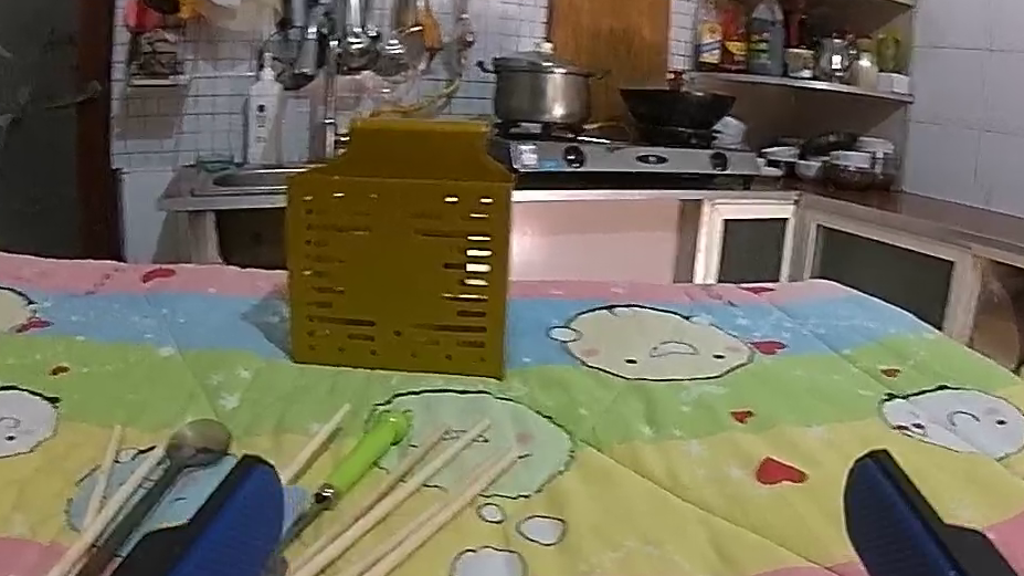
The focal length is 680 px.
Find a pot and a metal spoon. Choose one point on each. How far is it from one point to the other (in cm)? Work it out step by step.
Pot: at (536, 86), depth ≈ 155.3 cm
Metal spoon: at (199, 440), depth ≈ 31.3 cm
Offset across the image ≈ 50.8 cm
Depth offset = 155.3 - 31.3 = 124.0 cm
Total distance = sqrt(offset across the image^2 + depth offset^2) = sqrt(50.8^2 + 124.0^2) = 134.0 cm
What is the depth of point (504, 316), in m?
0.45
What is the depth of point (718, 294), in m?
0.63
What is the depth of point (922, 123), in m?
1.96
